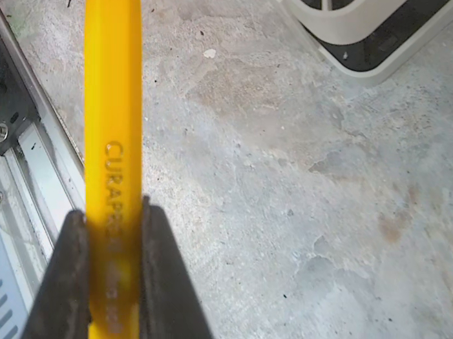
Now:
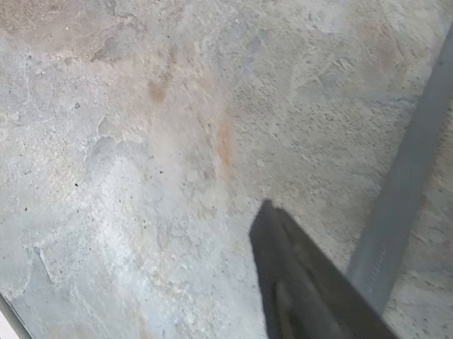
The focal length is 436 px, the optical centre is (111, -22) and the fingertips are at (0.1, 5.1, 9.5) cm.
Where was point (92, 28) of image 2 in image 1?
[312, 136]
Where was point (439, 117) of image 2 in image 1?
out of view
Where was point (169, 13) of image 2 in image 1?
[411, 146]
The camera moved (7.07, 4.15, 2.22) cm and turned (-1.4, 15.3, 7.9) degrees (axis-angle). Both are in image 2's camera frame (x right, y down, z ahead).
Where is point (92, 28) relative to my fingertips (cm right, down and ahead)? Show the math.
In image 1: (312, 136)
Lens distortion: small
With the camera's turn undone = (312, 136) rotated by (1.4, -15.3, -7.9) degrees = (200, 93)
Parallax in x = 200 - 92 = 108 px
Pixels from centre = 200 - 111 = 89 px
Depth = (focal length · move right - pixels from centre · move ahead) / parallax = (436 · 7.07 - 89 · 2.22) / 108 = (3082.52 - 197.58) / 108 = 2884.94 / 108 = 26.7 cm
Right of the camera ≈ -1.2 cm
Down from the camera ≈ 2.8 cm
From the fingertips = (right, down, depth) - fingertips = (-1.2, 2.8, 26.7) - (0.1, 5.1, 9.5) = (-1.3, -2.3, 17.2) cm
Between the fingers? no
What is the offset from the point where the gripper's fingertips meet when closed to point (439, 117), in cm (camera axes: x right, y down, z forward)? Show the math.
In image 1: out of view, so can't triangulate
Estimated depth ≈ 18.9 cm
Right of the camera ≈ 14.3 cm
Down from the camera ≈ 5.6 cm
From the fingertips = (right, down, depth) - fingertips = (14.3, 5.6, 18.9) - (0.1, 5.1, 9.5) = (14.2, 0.5, 9.4) cm
Between the fingers? no
